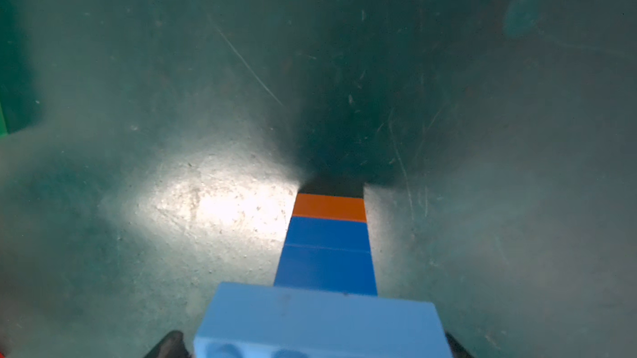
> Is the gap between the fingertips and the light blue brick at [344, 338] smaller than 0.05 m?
Yes
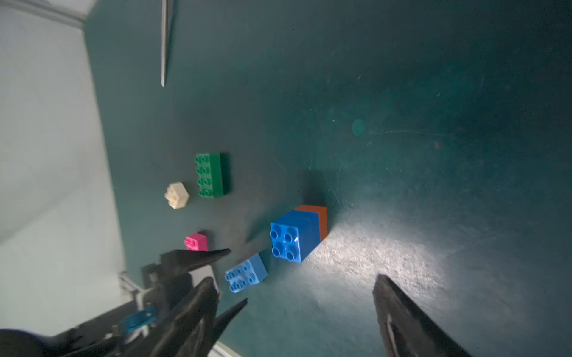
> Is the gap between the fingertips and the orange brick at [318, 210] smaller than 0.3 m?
Yes
